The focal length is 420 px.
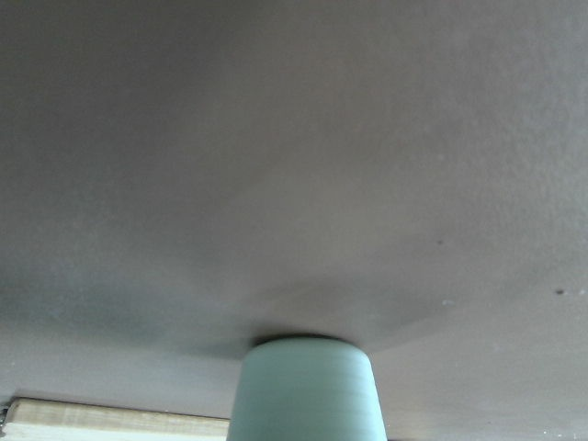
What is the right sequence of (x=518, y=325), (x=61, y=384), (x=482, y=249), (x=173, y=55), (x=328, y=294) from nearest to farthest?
(x=173, y=55) → (x=482, y=249) → (x=328, y=294) → (x=518, y=325) → (x=61, y=384)

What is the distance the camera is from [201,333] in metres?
0.176

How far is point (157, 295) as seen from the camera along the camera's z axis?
0.143 metres

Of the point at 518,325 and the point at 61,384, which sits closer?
the point at 518,325

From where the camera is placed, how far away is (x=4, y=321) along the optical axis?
0.168 m

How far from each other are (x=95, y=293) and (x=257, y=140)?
0.316ft

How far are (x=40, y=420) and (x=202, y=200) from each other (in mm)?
316

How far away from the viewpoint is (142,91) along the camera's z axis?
6.9 cm

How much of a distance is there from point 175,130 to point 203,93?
0.011 m

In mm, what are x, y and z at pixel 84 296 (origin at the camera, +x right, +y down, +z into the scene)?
(-72, 26, 145)

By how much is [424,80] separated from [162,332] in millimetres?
149

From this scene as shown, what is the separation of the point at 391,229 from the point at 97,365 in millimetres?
193

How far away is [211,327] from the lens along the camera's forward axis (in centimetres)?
17.0

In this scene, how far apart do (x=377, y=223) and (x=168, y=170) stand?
0.161 ft

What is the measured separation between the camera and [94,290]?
5.50 inches

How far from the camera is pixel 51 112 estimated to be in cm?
7.3

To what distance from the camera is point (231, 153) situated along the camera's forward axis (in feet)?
0.267

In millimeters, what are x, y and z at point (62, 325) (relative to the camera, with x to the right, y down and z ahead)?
(-95, 43, 172)

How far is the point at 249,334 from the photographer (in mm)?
177

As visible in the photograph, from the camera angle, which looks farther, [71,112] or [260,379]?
[260,379]

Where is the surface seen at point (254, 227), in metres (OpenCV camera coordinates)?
(-0.010, 0.002, 0.104)

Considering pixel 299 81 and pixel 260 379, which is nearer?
pixel 299 81

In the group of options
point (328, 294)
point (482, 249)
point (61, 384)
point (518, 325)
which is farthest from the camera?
point (61, 384)
